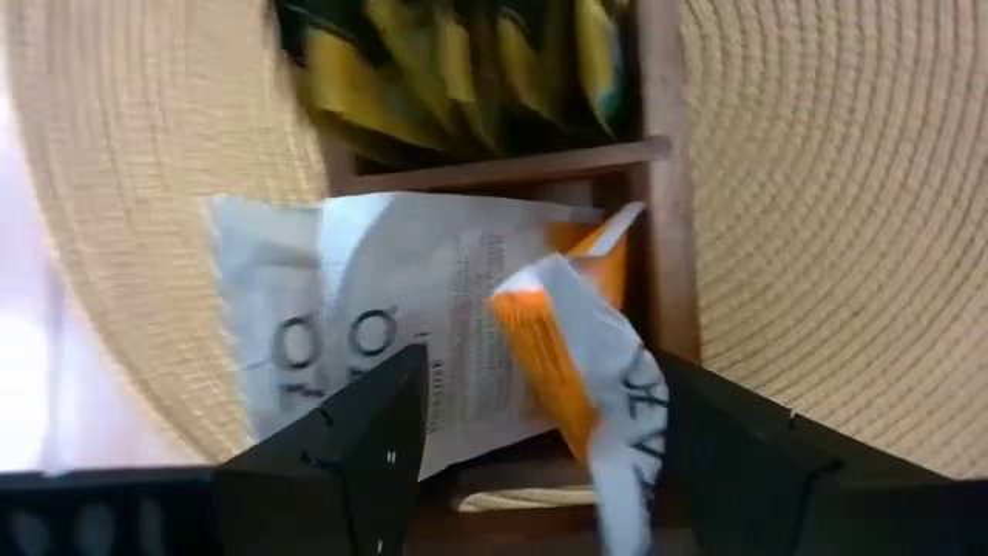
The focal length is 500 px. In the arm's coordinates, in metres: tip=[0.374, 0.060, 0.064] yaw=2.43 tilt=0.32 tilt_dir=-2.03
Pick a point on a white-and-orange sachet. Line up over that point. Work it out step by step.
White-and-orange sachet: at (587, 363)
Spot straight below the gripper: (544, 370)
Offset right in the image ≈ 0.008 m
Offset up in the image ≈ 0.004 m
Image right, in the arm's axes = (cos(yaw), sin(yaw)) = (cos(2.43), sin(2.43)) = (-0.757, 0.653)
Image up, in the arm's axes = (-sin(yaw), cos(yaw)) = (-0.653, -0.757)
Move = offset right × image right + offset up × image up = 0.008 × (-0.757, 0.653) + 0.004 × (-0.653, -0.757) = (-0.009, 0.002) m
Target = tip + move = (0.374, 0.060) + (-0.009, 0.002) = (0.365, 0.062) m
Length of the move = √((-0.009)² + 0.002²) = 0.009 m
Lined up before moving (within 0.02 m)? 0.009 < 0.02, so yes
